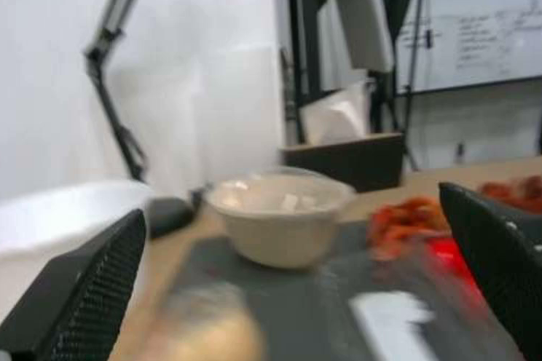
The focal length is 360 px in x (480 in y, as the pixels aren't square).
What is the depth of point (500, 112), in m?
2.76
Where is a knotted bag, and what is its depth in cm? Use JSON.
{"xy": [202, 355], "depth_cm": 21.2}
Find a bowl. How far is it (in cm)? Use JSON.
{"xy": [279, 219], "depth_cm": 39.1}
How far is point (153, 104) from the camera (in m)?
0.78
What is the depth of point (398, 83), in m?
2.54
